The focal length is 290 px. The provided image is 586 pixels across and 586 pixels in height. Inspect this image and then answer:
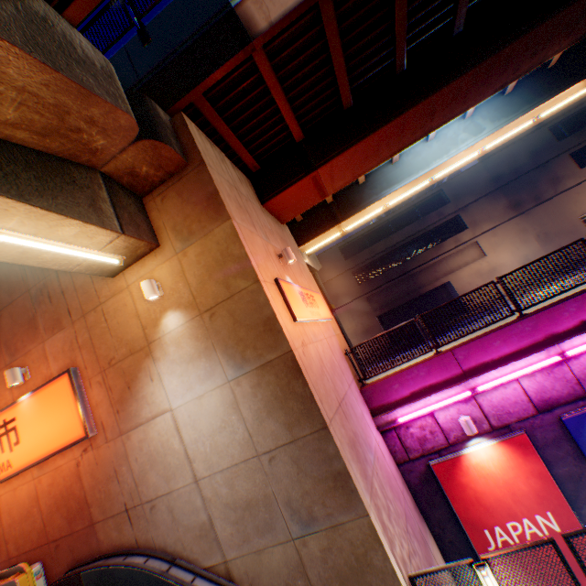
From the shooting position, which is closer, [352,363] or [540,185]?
[352,363]

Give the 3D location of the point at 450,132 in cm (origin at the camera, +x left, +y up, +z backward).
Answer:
(-721, 734, -1338)

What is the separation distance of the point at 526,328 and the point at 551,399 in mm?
1909

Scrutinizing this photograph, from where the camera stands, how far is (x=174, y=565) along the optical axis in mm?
5695

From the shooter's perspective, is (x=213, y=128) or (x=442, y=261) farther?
(x=442, y=261)

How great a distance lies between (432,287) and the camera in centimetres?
2775

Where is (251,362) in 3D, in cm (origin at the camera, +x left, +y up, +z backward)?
(82, -136, -578)

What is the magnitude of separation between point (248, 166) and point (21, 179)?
6.48m

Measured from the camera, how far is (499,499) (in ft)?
25.5

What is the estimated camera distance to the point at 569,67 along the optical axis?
480 inches

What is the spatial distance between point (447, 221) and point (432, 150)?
16.6 m

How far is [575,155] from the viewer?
84.8 ft

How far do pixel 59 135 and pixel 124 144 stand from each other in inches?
44.6

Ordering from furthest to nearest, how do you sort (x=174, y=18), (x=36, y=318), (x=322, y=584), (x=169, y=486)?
(x=36, y=318) → (x=174, y=18) → (x=169, y=486) → (x=322, y=584)

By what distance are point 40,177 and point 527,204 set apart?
33.2m

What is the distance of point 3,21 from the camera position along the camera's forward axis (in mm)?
3387

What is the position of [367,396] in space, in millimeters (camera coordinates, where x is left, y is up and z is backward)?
(-2322, -3205, -9117)

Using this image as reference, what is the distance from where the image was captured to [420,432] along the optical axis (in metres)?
8.55

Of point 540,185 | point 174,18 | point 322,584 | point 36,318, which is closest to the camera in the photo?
point 322,584

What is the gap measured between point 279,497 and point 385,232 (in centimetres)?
2879

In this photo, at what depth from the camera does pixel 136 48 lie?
7445 millimetres

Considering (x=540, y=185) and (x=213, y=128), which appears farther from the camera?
(x=540, y=185)

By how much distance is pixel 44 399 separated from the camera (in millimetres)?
7121
